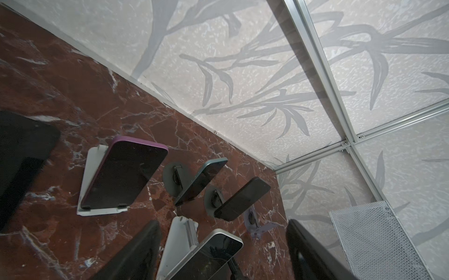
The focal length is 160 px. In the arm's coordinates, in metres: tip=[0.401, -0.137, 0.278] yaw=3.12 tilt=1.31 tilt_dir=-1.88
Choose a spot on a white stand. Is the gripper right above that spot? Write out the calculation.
White stand: at (95, 154)
Spot straight below the gripper: (88, 264)
Offset right in the image ≈ -0.062 m (as if seen from straight overhead; perspective puts the point's pixel right of the landing spot)
Offset up in the image ≈ 0.146 m
Image right, in the arm's axes = (cos(yaw), sin(yaw)) = (cos(3.12), sin(3.12)) = (-1.000, 0.022)
Image up, in the arm's axes = (-sin(yaw), cos(yaw)) = (-0.022, -1.000)
Move = offset right × image right + offset up × image up = -0.062 × (-1.000, 0.022) + 0.146 × (-0.022, -1.000) = (0.059, -0.147) m
Goal = tip + move = (0.401, -0.137) + (0.059, -0.147) = (0.460, -0.284) m
Distance to move = √(0.059² + (-0.147)²) = 0.158 m
Lined up (within 0.02 m)? 0.158 ≥ 0.02, so no
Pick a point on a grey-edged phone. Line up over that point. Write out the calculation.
Grey-edged phone: at (204, 260)
Spot straight below the gripper: (88, 264)
Offset right in the image ≈ 0.136 m
Offset up in the image ≈ 0.007 m
Image right, in the arm's axes = (cos(yaw), sin(yaw)) = (cos(3.12), sin(3.12)) = (-1.000, 0.022)
Image up, in the arm's axes = (-sin(yaw), cos(yaw)) = (-0.022, -1.000)
Move = offset right × image right + offset up × image up = 0.136 × (-1.000, 0.022) + 0.007 × (-0.022, -1.000) = (-0.136, -0.004) m
Goal = tip + move = (0.401, -0.137) + (-0.136, -0.004) = (0.265, -0.141) m
Distance to move = √((-0.136)² + (-0.004)²) = 0.136 m
Already lined up (within 0.02 m)? 0.136 ≥ 0.02, so no
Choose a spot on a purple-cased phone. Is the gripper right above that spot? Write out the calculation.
Purple-cased phone: at (133, 159)
Spot straight below the gripper: (88, 264)
Offset right in the image ≈ -0.029 m (as if seen from straight overhead; perspective puts the point's pixel right of the landing spot)
Offset up in the image ≈ 0.096 m
Image right, in the arm's axes = (cos(yaw), sin(yaw)) = (cos(3.12), sin(3.12)) = (-1.000, 0.022)
Image up, in the arm's axes = (-sin(yaw), cos(yaw)) = (-0.022, -1.000)
Move = offset right × image right + offset up × image up = -0.029 × (-1.000, 0.022) + 0.096 × (-0.022, -1.000) = (0.027, -0.097) m
Goal = tip + move = (0.401, -0.137) + (0.027, -0.097) = (0.428, -0.234) m
Distance to move = √(0.027² + (-0.097)²) = 0.101 m
Lined up (within 0.02 m)? 0.101 ≥ 0.02, so no
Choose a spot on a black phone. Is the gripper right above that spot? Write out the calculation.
Black phone: at (256, 188)
Spot straight below the gripper: (88, 264)
Offset right in the image ≈ 0.240 m
Offset up in the image ≈ 0.141 m
Image right, in the arm's axes = (cos(yaw), sin(yaw)) = (cos(3.12), sin(3.12)) = (-1.000, 0.022)
Image up, in the arm's axes = (-sin(yaw), cos(yaw)) = (-0.022, -1.000)
Move = offset right × image right + offset up × image up = 0.240 × (-1.000, 0.022) + 0.141 × (-0.022, -1.000) = (-0.243, -0.136) m
Goal = tip + move = (0.401, -0.137) + (-0.243, -0.136) = (0.158, -0.273) m
Distance to move = √((-0.243)² + (-0.136)²) = 0.278 m
Lined up (within 0.02 m)? 0.278 ≥ 0.02, so no
